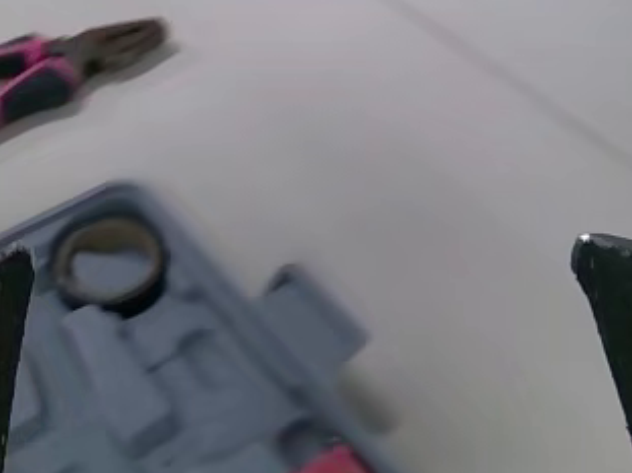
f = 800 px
What is the distance between the camera and pixel (226, 388)?
a: 100 mm
b: 61 mm
c: 163 mm
d: 266 mm
d
Estimate the distance between the camera and pixel (102, 139).
a: 75 mm
b: 207 mm
c: 125 mm
d: 343 mm
d
depth of pixel (334, 321)
a: 264 mm
b: 570 mm
a
Give me the range from the camera to pixel (338, 260).
a: 617 mm
b: 308 mm
b
I need to know: is pixel (72, 238) over 700 mm from the camera?
a: No
b: Yes
a
Pixel (220, 218) — depth?
a: 209 mm
b: 485 mm
c: 318 mm
d: 739 mm
c
what depth is pixel (342, 453) at
a: 521 mm
b: 245 mm
c: 115 mm
b
